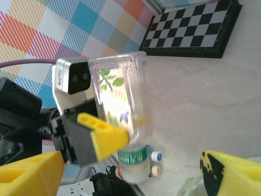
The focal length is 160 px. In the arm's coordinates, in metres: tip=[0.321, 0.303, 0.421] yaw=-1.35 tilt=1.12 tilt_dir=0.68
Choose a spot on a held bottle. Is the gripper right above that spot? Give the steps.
Held bottle: pixel (122, 110)
Where the gripper would land: (254, 175)
Offset right in the image ≈ -0.042 m
Offset up in the image ≈ 0.054 m
Image right, in the arm's axes = (cos(yaw), sin(yaw)) = (cos(-1.35), sin(-1.35)) = (0.219, -0.976)
Image up, in the arm's axes = (-sin(yaw), cos(yaw)) = (0.976, 0.219)
Move = offset right × image right + offset up × image up = -0.042 × (0.219, -0.976) + 0.054 × (0.976, 0.219) = (0.044, 0.053) m
Target = tip + move = (0.321, 0.303) + (0.044, 0.053) = (0.365, 0.356) m
Distance to move = √(0.044² + 0.053²) = 0.069 m
Lined up (within 0.02 m)? 0.069 ≥ 0.02, so no
